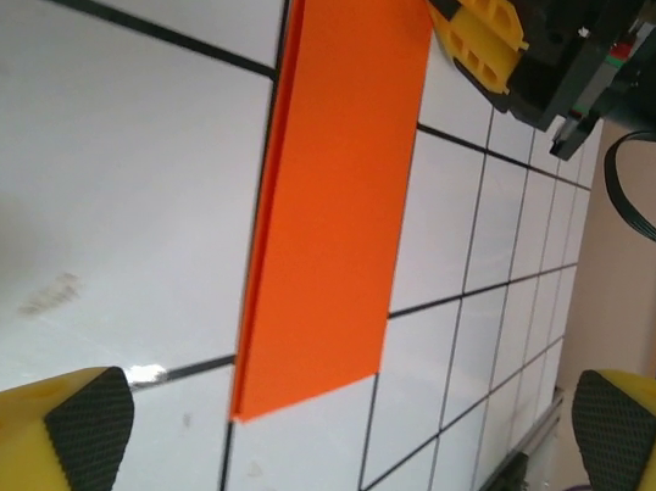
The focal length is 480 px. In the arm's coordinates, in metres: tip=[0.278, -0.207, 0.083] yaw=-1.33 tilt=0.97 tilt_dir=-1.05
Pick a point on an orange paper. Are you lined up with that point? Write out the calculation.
Orange paper: at (360, 32)
Going straight down, the gripper lands at: (137, 299)
Gap right in the picture ≈ 0.104 m
Gap up in the picture ≈ 0.083 m
Picture right, in the arm's axes = (cos(yaw), sin(yaw)) = (cos(-1.33), sin(-1.33)) = (0.238, -0.971)
Picture up, in the arm's axes = (-sin(yaw), cos(yaw)) = (0.971, 0.238)
Move = gap right × picture right + gap up × picture up = 0.104 × (0.238, -0.971) + 0.083 × (0.971, 0.238) = (0.105, -0.081) m
Goal = tip + move = (0.278, -0.207) + (0.105, -0.081) = (0.383, -0.288) m
Length of the move = √(0.105² + (-0.081)²) = 0.133 m
Lined up (within 0.02 m)? 0.133 ≥ 0.02, so no
